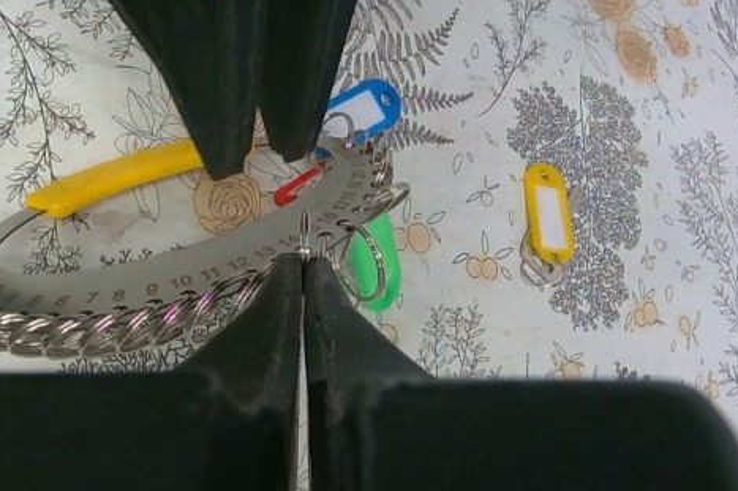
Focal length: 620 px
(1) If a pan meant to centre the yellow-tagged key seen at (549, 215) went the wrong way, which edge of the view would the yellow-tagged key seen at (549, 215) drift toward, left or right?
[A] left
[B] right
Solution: [B] right
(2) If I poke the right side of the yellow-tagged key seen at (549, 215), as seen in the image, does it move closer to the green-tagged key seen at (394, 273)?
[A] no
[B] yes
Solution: [B] yes
